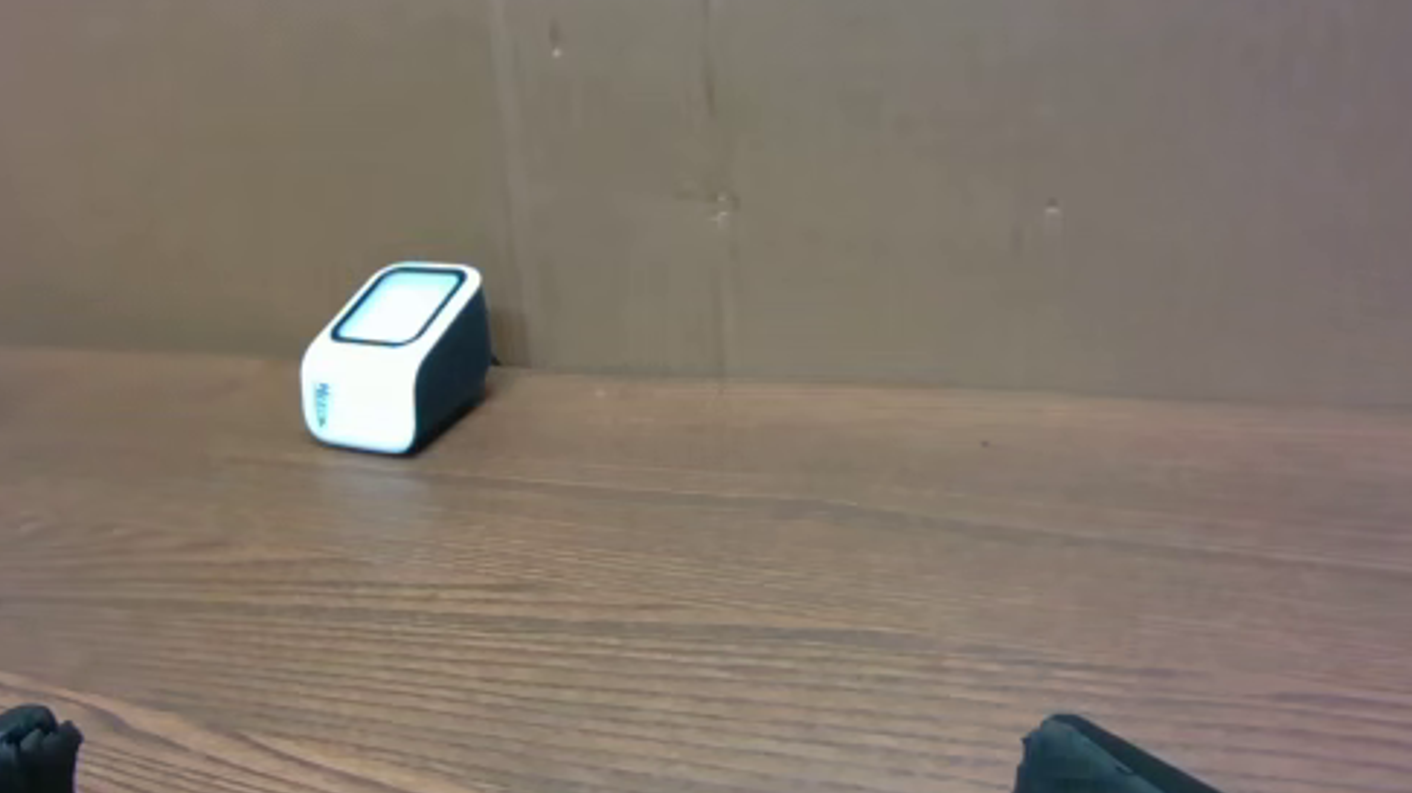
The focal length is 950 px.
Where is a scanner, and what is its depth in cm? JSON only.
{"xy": [396, 355], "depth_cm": 58.0}
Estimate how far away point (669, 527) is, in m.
0.485
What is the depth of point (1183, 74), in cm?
48.5
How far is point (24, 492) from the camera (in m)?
0.603
